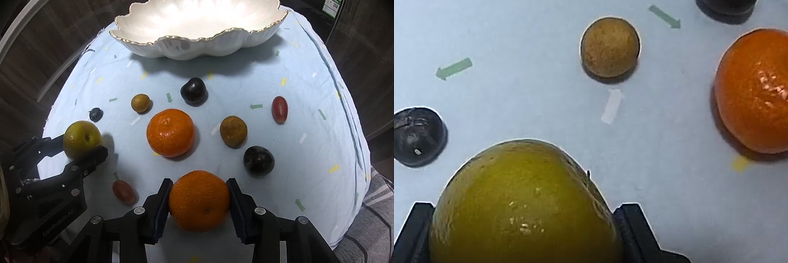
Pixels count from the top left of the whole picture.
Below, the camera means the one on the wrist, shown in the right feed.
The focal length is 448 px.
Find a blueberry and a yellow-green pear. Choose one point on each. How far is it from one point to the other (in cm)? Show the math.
Blueberry: pixel (416, 137), depth ≈ 15.1 cm
Yellow-green pear: pixel (522, 246), depth ≈ 8.9 cm
Gap in the image plane ≈ 4.1 cm
Depth gap = 15.1 − 8.9 = 6.2 cm
Total distance = √(gap in the image plane² + depth gap²) = √(4.1² + 6.2²) = 7.4 cm
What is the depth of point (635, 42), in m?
0.158
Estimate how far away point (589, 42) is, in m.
0.159
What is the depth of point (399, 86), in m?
0.172
